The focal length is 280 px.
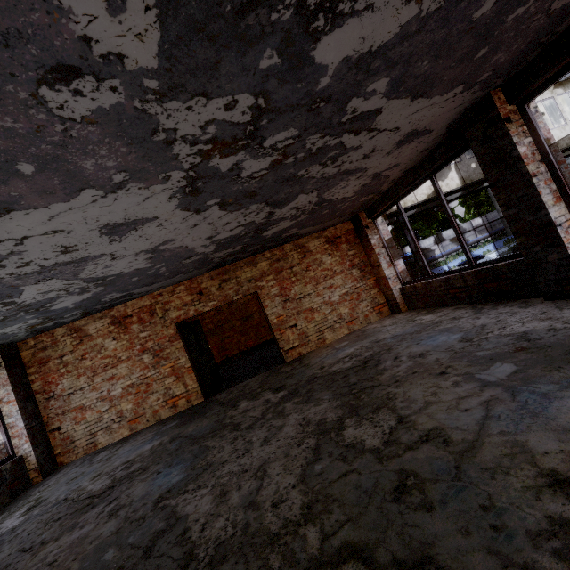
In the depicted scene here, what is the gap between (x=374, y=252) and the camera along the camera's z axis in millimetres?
8453

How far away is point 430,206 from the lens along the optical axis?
14.3 m

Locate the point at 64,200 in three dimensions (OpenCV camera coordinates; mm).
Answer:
(-2082, -795, 2691)

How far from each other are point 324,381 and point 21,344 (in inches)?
296

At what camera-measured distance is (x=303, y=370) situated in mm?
6359

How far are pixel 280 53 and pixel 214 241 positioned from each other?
3918 millimetres

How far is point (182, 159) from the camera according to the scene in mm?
2805

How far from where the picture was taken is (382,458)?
2.39 meters

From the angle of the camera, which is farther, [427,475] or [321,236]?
[321,236]

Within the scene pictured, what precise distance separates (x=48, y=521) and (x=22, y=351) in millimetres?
4775

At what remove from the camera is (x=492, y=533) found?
57.8 inches

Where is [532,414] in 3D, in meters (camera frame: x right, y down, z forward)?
(1.89, 0.99, 2.18)

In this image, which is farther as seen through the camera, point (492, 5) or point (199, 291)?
point (199, 291)

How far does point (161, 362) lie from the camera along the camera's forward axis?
297 inches

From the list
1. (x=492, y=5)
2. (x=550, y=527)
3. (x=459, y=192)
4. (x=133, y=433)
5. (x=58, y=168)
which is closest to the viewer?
(x=550, y=527)

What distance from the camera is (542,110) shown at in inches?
698

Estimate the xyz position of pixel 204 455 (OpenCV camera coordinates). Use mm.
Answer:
(-1125, 2381, 3979)

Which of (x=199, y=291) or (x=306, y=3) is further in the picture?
(x=199, y=291)

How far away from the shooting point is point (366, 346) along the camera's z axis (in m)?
6.16

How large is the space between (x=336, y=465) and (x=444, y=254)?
38143 mm

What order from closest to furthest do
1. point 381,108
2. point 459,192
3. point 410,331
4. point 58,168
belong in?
point 58,168, point 381,108, point 410,331, point 459,192

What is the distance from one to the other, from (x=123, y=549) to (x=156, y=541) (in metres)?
0.39

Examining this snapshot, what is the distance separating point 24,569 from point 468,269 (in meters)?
7.92
